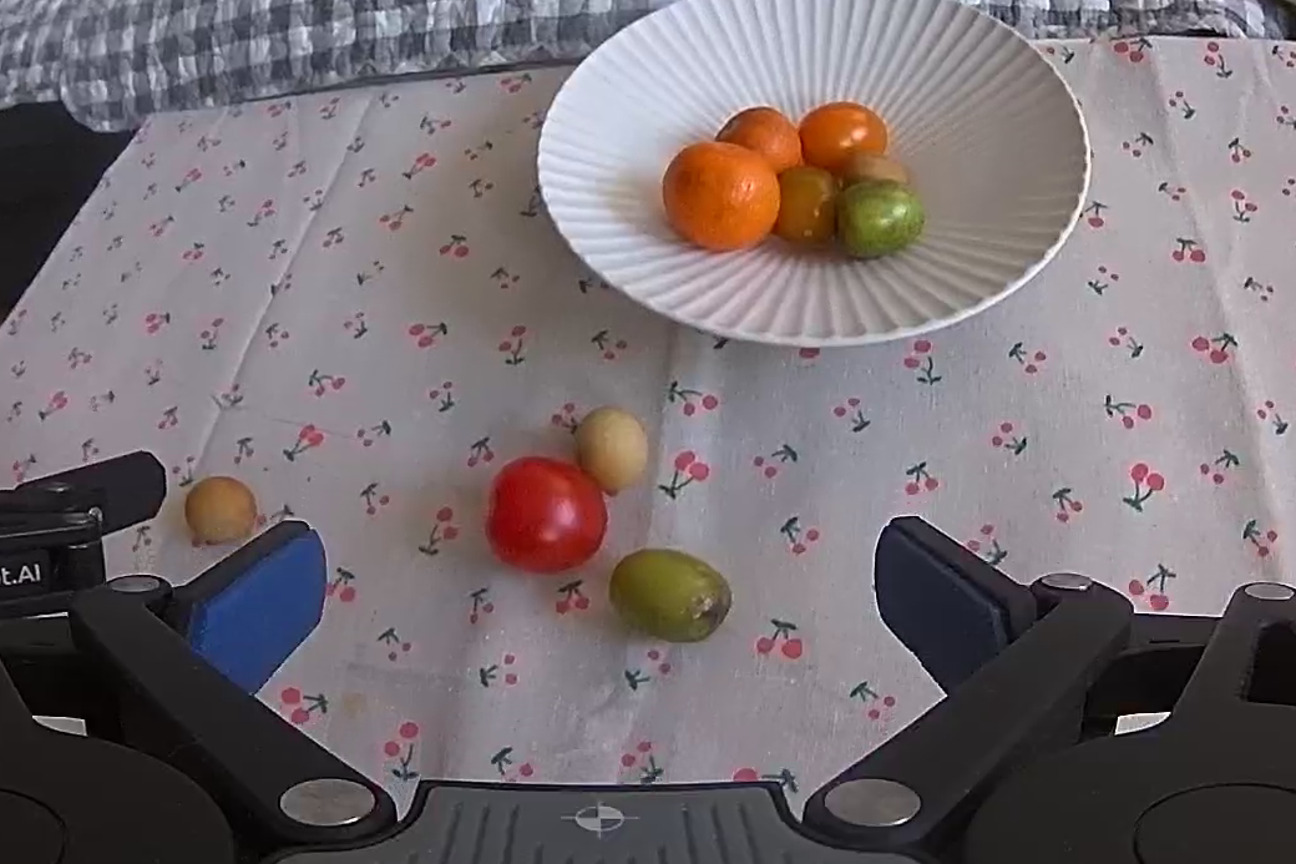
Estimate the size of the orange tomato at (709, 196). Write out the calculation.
Actual span ≈ 4.2 cm
Endpoints: (663, 196), (779, 196)
Span in the image = 779 - 663 = 116 px
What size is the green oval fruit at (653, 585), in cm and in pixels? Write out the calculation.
Actual span ≈ 3.5 cm
Endpoints: (616, 567), (722, 620)
Span in the image = sqrt((722 - 616)^2 + (620 - 567)^2) = 119 px
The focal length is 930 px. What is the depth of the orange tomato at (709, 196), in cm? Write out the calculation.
Depth = focal length * actual span / span in the image = 930 * 4.2 / 116 = 33.7 cm
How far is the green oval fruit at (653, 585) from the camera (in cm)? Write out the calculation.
Depth = focal length * actual span / span in the image = 930 * 3.5 / 119 = 27.4 cm
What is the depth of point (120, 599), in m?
0.083
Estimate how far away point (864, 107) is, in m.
0.365
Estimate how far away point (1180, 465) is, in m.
0.264
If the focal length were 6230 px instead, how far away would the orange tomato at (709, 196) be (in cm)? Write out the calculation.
Depth = focal length * actual span / span in the image = 6230 * 4.2 / 116 = 225.6 cm
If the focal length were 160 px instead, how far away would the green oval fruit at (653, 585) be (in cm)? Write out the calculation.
Depth = focal length * actual span / span in the image = 160 * 3.5 / 119 = 4.7 cm
